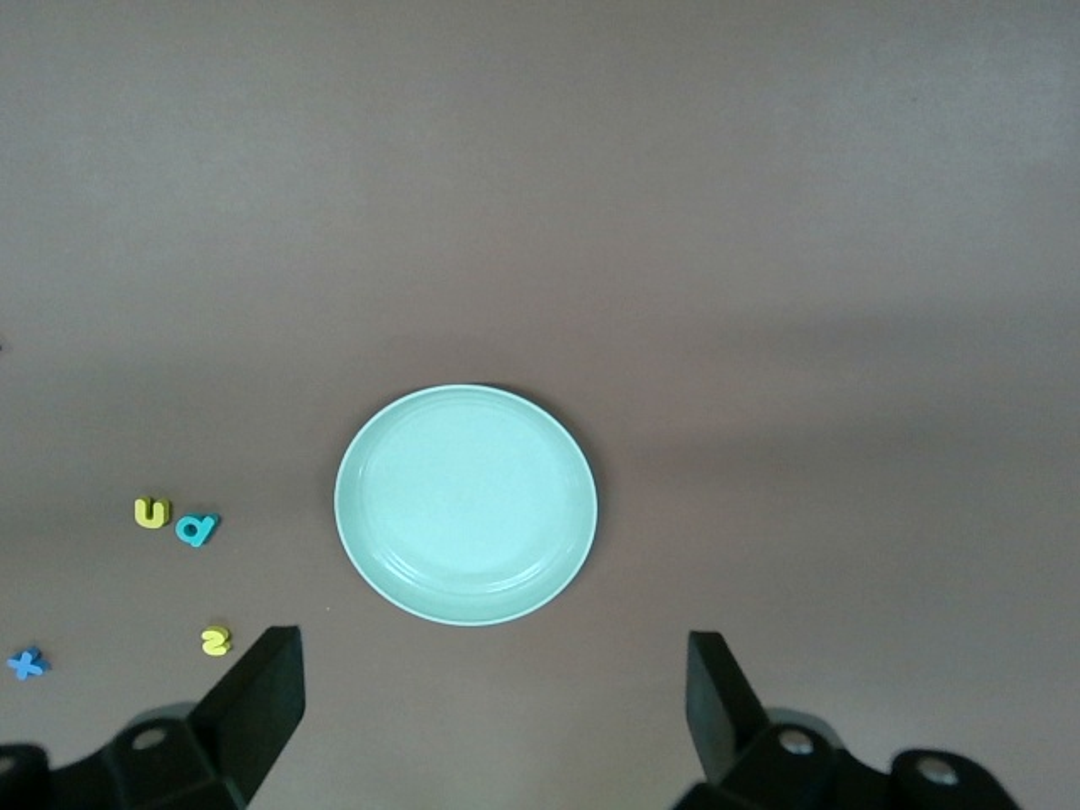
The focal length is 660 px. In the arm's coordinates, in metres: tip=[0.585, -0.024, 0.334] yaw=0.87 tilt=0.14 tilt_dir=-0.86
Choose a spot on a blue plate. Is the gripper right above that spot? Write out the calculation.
Blue plate: at (466, 490)
Going straight down, the gripper lands at: (534, 375)
Gap right in the picture ~ -0.055 m
Gap up in the picture ~ -0.090 m
Picture right, in the arm's axes = (cos(yaw), sin(yaw)) = (cos(0.87), sin(0.87)) = (0.645, 0.764)
Picture up, in the arm's axes = (-sin(yaw), cos(yaw)) = (-0.764, 0.645)
Move = gap right * picture right + gap up * picture up = -0.055 * (0.645, 0.764) + (-0.090) * (-0.764, 0.645) = (0.033, -0.100) m
Target = tip + move = (0.585, -0.024) + (0.033, -0.100) = (0.618, -0.124) m
Distance to move = sqrt(0.033**2 + (-0.100)**2) = 0.105 m
Lined up (within 0.02 m)? 0.105 >= 0.02, so no
